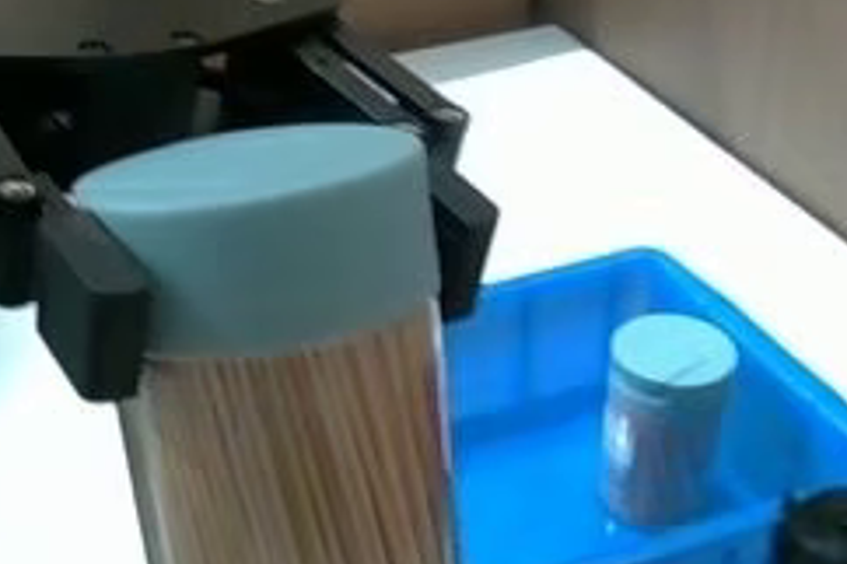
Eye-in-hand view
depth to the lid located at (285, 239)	6.9 inches
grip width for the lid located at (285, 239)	1.6 inches
